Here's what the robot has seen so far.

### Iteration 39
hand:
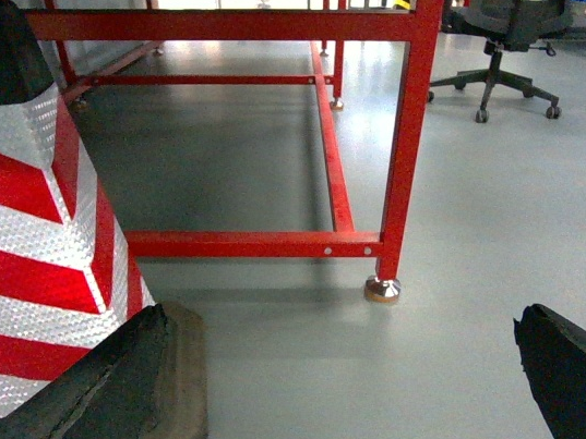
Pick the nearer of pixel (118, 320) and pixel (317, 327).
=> Pixel (118, 320).
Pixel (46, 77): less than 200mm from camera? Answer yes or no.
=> No.
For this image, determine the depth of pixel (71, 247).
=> About 525mm.

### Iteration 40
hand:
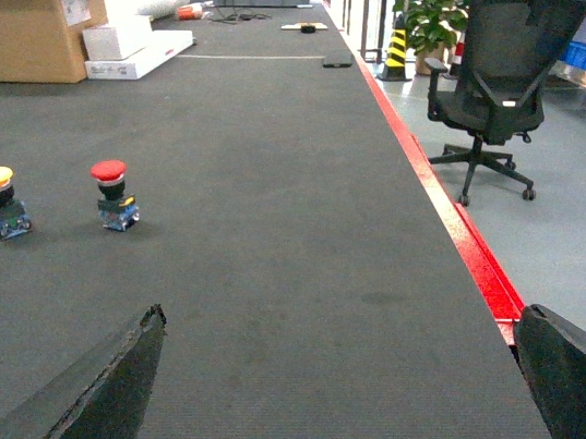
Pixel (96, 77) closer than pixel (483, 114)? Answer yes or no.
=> Yes.
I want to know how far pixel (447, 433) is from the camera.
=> About 309mm.
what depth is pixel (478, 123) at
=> About 2080mm.
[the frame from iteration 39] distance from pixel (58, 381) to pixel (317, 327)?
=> About 837mm.

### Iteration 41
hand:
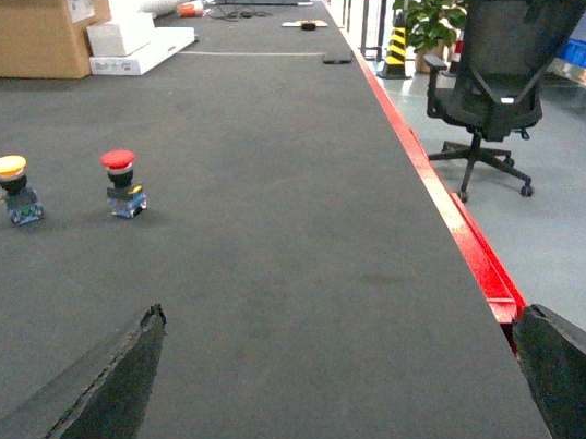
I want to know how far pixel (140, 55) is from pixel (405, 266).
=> About 1045mm.
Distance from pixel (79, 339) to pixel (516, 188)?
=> About 2423mm.
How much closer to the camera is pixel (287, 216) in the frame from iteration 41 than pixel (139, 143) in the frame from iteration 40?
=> 226mm.
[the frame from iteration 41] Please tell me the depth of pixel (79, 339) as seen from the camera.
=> About 382mm.

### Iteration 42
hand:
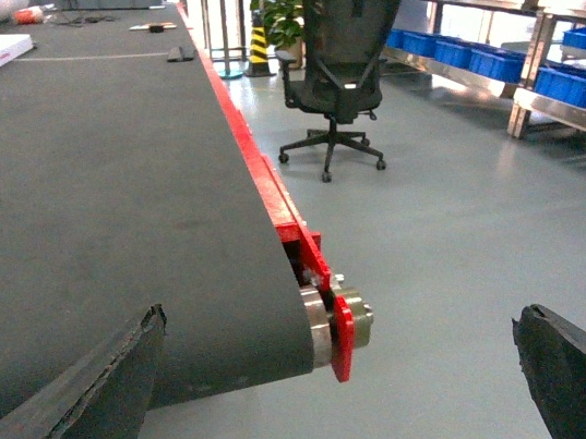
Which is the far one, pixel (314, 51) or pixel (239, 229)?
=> Pixel (314, 51).
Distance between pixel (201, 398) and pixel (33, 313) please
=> About 178mm.
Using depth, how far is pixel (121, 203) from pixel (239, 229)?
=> About 180mm.
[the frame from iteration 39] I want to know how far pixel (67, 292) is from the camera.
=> About 543mm.
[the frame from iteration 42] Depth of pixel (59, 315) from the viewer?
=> About 413mm.
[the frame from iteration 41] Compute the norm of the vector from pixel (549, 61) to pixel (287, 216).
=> About 1952mm.
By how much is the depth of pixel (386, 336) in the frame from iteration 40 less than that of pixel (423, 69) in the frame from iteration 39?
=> 301mm.
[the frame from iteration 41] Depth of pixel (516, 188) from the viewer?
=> About 2346mm.
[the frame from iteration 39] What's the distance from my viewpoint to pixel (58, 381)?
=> About 73mm.
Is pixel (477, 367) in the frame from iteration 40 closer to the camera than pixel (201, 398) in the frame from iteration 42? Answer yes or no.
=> Yes.
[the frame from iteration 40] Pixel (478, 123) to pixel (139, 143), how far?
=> About 1767mm.
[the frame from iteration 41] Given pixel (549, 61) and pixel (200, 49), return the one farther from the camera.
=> Pixel (549, 61).
